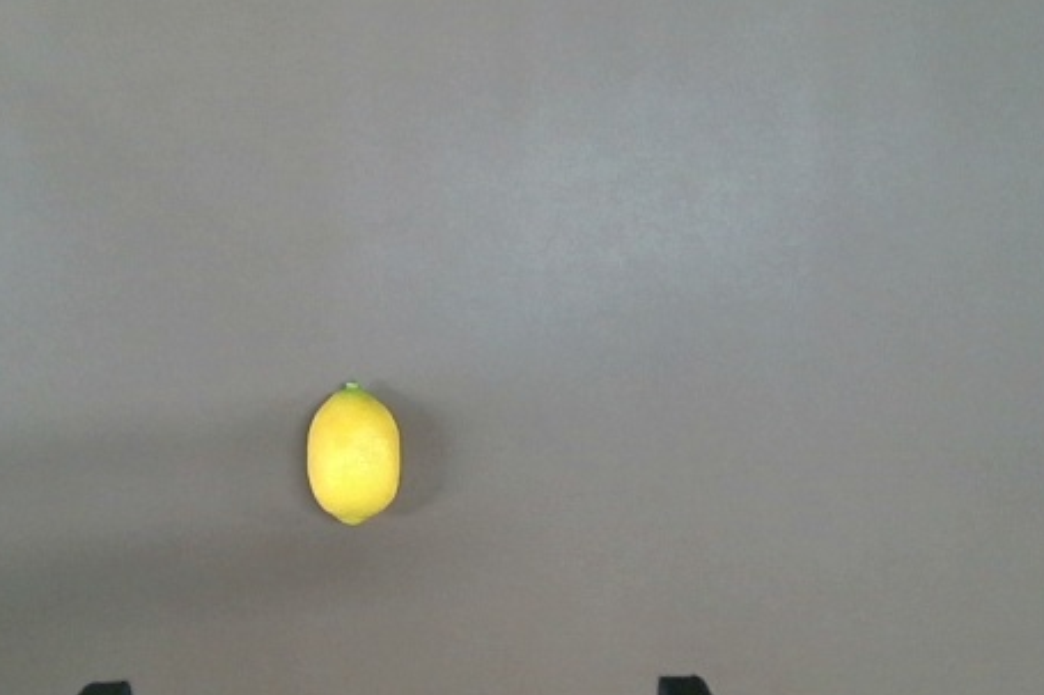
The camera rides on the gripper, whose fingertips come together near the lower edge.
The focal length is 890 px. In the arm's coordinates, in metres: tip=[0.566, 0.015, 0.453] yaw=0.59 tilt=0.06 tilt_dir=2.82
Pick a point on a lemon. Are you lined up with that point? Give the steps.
Lemon: pixel (354, 457)
Spot straight below the gripper: (459, 408)
Gap right in the image ≈ -0.065 m
Gap up in the image ≈ -0.023 m
Image right, in the arm's axes = (cos(yaw), sin(yaw)) = (cos(0.59), sin(0.59)) = (0.831, 0.556)
Image up, in the arm's axes = (-sin(yaw), cos(yaw)) = (-0.556, 0.831)
Move = gap right · image right + gap up · image up = -0.065 · (0.831, 0.556) + (-0.023) · (-0.556, 0.831) = (-0.041, -0.055) m
New position = tip + move = (0.566, 0.015) + (-0.041, -0.055) = (0.525, -0.040) m
Length of the move = √((-0.041)² + (-0.055)²) = 0.069 m
Lined up (within 0.02 m)? 0.069 ≥ 0.02, so no
